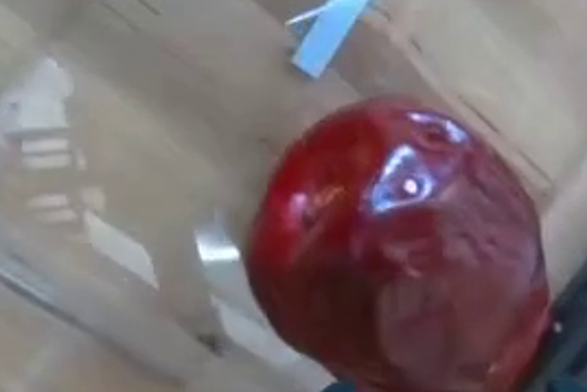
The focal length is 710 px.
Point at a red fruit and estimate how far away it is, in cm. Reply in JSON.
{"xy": [395, 252], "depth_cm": 15.5}
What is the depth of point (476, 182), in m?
0.165
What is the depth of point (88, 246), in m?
0.202
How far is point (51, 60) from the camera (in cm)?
18.6
